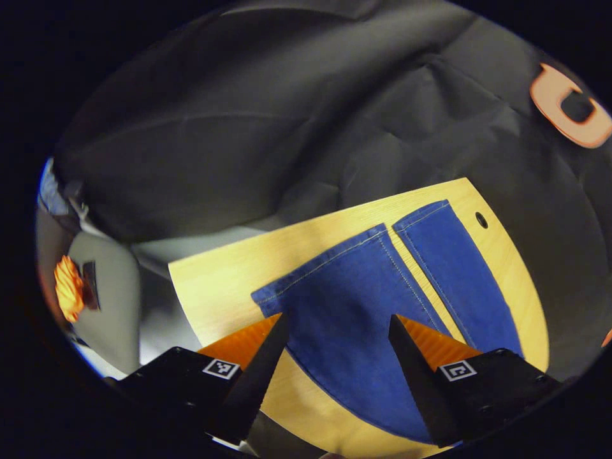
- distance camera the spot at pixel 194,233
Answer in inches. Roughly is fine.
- Roughly 36 in.
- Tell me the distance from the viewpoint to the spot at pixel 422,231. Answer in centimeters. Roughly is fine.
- The camera is 27 cm from the spot at pixel 422,231.
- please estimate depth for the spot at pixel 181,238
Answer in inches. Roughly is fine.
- 37 in.
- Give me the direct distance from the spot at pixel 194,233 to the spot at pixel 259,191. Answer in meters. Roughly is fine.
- That's roughly 0.43 m.
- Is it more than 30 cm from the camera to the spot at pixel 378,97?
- yes
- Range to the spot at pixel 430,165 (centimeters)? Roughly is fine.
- Its depth is about 59 cm.
